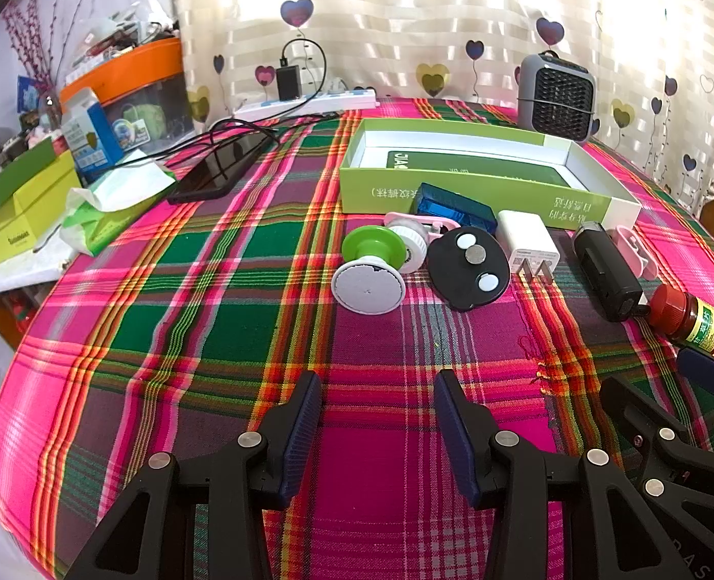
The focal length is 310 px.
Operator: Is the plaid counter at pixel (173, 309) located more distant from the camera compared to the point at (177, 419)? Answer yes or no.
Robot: Yes
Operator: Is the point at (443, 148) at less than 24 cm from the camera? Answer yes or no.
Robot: No
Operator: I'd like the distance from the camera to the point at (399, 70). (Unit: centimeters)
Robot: 50.6 cm
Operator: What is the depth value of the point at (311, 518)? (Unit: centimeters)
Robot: 8.8 cm
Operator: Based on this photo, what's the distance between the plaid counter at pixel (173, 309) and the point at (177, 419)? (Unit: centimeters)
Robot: 7.4 cm
